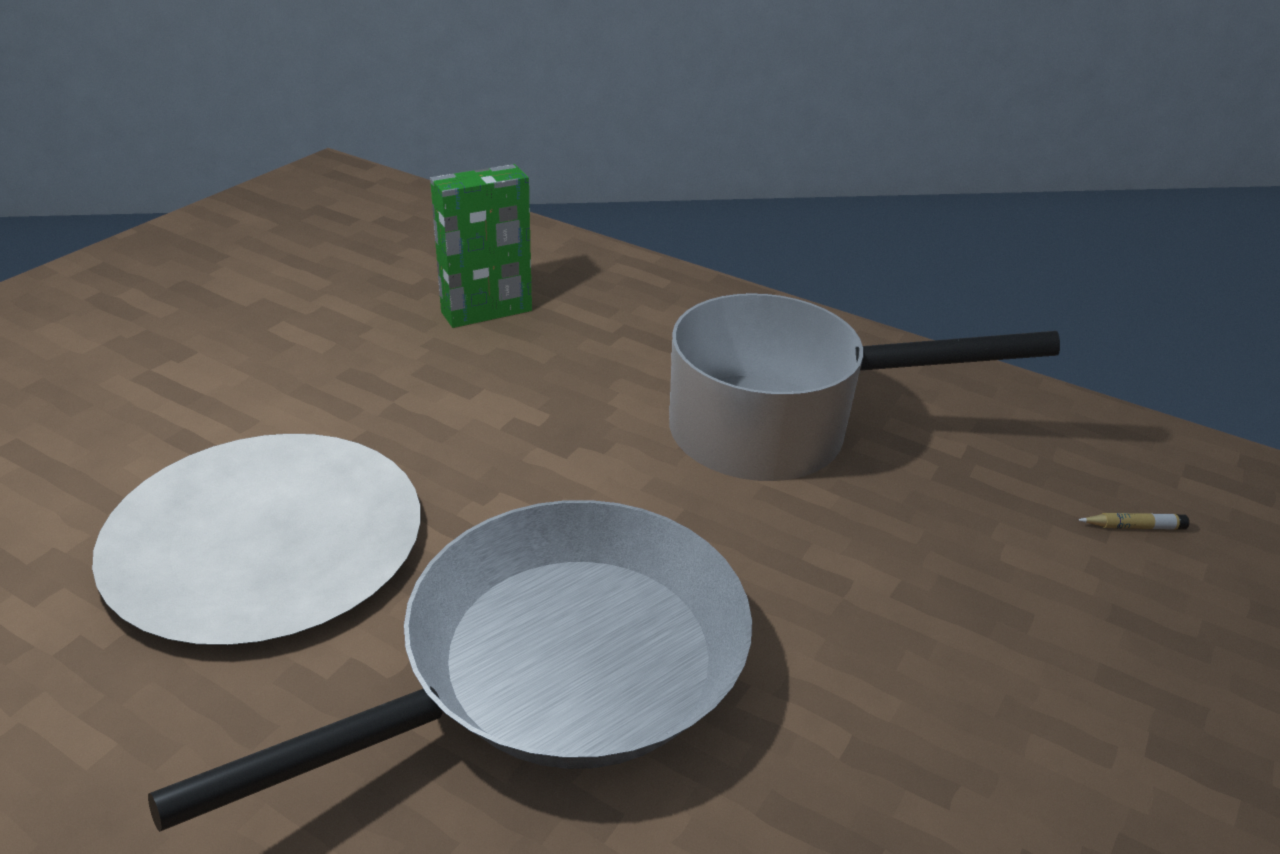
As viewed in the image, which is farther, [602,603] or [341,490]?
[341,490]

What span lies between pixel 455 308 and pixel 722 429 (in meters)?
0.352

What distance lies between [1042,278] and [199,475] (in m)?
2.554

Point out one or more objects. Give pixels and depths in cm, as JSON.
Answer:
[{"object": "pan", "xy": [538, 649], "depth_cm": 75.7}, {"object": "plate", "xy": [256, 539], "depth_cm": 83.7}]

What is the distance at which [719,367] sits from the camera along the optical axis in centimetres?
104.4

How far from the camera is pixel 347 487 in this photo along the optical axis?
0.888 meters

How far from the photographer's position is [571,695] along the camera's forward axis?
0.725 meters

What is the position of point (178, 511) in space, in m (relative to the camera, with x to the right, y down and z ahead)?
(-0.375, 0.069, 0.856)

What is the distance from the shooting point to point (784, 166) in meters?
3.217

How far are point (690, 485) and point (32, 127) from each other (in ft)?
8.787

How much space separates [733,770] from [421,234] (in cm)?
82.7

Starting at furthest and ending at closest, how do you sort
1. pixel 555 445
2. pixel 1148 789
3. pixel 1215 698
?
pixel 555 445, pixel 1215 698, pixel 1148 789

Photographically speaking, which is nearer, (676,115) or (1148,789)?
(1148,789)

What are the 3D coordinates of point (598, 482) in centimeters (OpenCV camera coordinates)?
(-3.6, 4.8, 91.9)

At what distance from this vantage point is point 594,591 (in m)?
0.806

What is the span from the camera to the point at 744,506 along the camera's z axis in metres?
0.901

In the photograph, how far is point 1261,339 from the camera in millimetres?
2692

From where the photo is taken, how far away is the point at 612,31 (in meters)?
2.902
